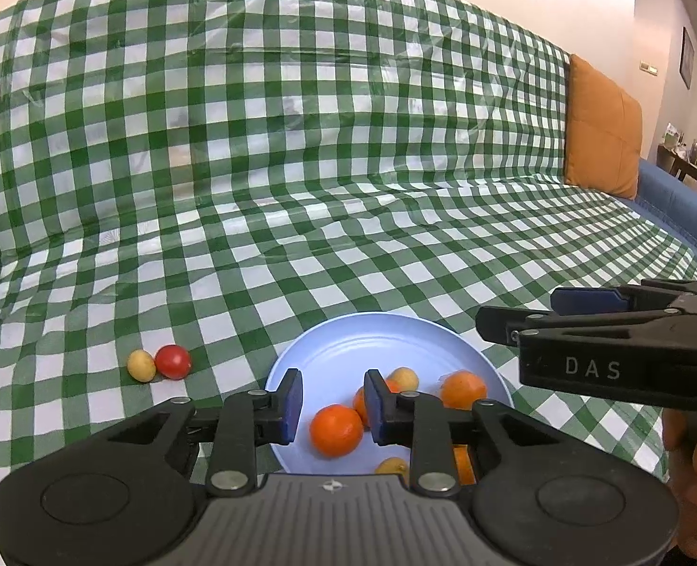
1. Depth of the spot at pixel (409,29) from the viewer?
0.542 m
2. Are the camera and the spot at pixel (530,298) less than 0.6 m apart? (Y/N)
Y
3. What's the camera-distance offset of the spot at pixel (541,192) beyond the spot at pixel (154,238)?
0.330 m
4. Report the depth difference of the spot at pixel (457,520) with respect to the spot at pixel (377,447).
-0.195 m
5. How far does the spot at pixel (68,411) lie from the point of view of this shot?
0.216 m
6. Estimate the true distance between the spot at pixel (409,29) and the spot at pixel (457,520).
0.730 m
